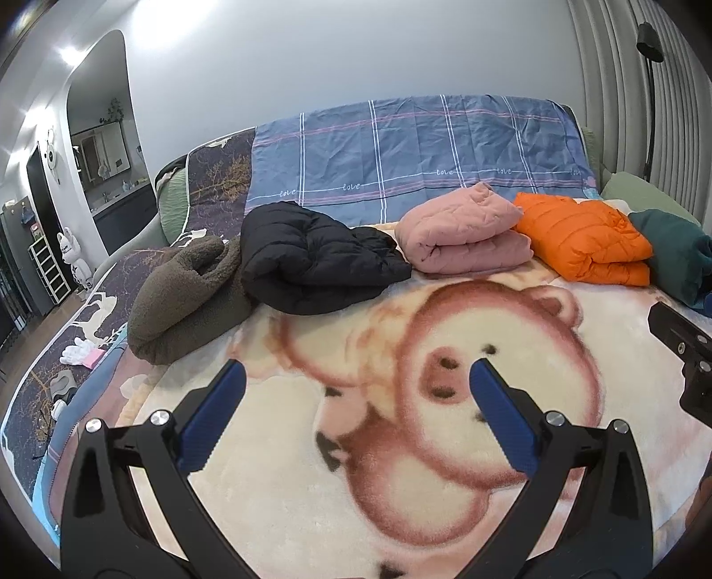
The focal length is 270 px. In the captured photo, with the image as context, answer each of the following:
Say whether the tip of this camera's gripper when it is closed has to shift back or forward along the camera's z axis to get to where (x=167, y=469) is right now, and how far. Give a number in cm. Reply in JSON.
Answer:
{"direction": "back", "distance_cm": 8.6}

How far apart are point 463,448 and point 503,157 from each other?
3.649ft

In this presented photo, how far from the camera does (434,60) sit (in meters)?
0.929

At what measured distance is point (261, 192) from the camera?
104.0 centimetres

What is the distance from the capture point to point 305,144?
1.039 m

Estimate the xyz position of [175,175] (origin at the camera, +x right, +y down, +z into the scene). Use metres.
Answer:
(-0.983, -0.579, 1.152)

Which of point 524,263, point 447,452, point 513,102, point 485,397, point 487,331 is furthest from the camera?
point 513,102

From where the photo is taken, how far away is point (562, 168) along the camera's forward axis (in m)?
0.881

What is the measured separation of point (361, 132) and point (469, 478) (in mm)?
1152

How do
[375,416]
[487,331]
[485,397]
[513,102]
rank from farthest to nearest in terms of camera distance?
[513,102], [487,331], [375,416], [485,397]

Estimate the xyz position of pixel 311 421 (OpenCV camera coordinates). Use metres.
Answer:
(-0.049, 0.144, 0.260)

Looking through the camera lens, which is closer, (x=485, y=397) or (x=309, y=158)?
(x=485, y=397)

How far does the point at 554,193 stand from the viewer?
2.899 ft

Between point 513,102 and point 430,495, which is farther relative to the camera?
point 513,102

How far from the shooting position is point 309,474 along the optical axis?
210 mm

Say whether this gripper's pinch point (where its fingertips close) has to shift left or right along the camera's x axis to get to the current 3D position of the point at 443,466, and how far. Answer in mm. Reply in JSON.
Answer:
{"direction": "right", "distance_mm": 77}

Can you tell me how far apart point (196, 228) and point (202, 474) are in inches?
46.89

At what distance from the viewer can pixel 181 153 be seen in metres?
1.249

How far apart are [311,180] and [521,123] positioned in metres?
0.970

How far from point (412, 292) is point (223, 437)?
324 millimetres

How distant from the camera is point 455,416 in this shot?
0.241m

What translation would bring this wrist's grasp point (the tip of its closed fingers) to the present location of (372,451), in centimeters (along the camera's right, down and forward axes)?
(1.3, 12.3, 9.4)

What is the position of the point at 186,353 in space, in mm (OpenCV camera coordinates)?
(-296, 121, 396)

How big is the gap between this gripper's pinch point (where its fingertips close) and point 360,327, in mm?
237

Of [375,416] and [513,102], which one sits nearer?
[375,416]

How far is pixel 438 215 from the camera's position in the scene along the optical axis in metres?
0.434

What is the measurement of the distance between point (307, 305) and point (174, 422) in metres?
0.316
